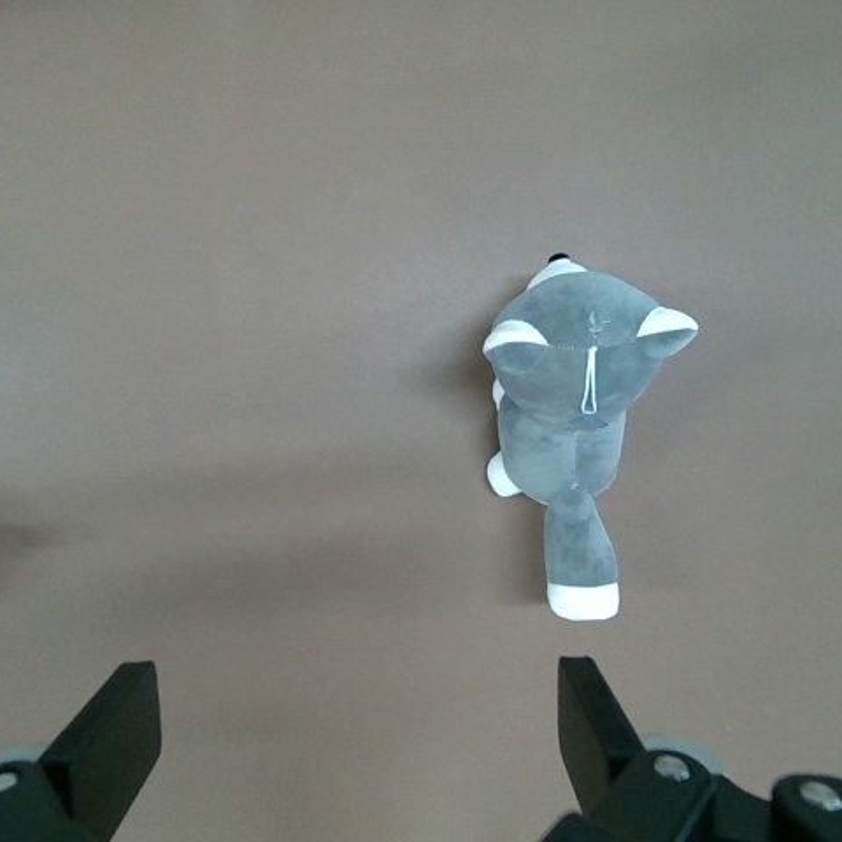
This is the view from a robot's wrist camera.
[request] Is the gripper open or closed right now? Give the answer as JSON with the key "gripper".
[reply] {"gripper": "open"}
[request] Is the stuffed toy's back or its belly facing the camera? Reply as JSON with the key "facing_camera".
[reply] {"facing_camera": "back"}
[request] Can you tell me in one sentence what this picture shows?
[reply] A grey and white plush animal with a bushy tail lies on a plain brownish surface, with two black gripper fingers visible at the bottom of the view.
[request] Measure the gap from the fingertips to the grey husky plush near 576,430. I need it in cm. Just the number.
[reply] 35.9
